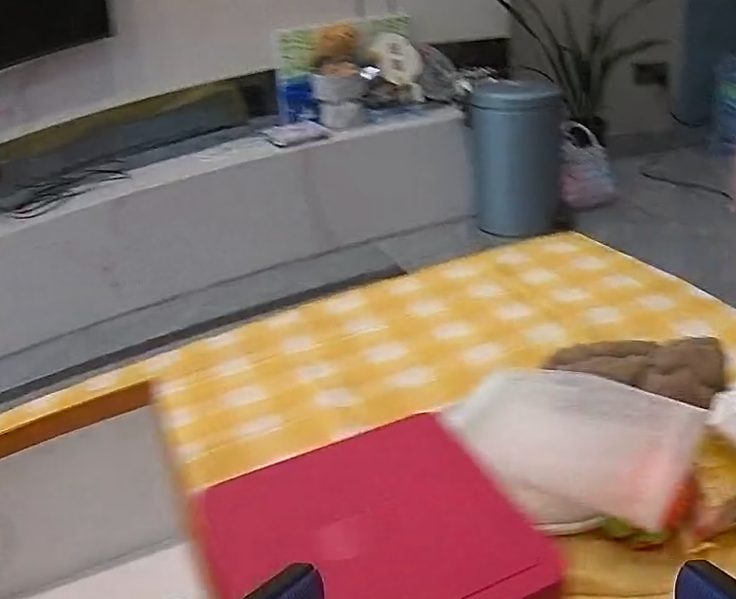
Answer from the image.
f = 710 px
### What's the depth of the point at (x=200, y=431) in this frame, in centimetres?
Roughly 52.1 cm.

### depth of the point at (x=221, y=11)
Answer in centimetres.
The camera is 177.6 cm from the point at (x=221, y=11).

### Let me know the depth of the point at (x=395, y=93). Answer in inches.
I'd estimate 75.4 in.

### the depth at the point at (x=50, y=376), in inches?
Estimated at 59.6 in.

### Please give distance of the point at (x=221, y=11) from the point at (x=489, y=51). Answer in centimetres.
~82.8 cm

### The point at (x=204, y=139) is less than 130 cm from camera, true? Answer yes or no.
No

